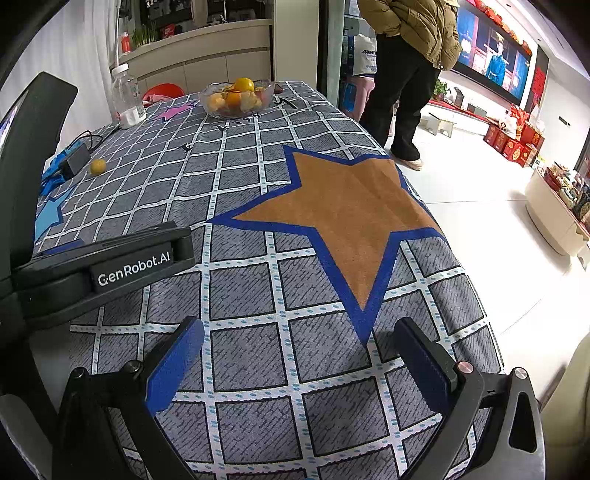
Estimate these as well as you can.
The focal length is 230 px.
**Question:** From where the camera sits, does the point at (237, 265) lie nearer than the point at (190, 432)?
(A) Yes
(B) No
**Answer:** (B)

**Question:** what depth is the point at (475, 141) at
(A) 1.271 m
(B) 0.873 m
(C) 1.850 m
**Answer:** (C)

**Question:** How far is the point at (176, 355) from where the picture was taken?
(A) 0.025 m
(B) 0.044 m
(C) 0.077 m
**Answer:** (C)

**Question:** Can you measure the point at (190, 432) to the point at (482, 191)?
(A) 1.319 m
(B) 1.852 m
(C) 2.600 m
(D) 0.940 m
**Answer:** (B)

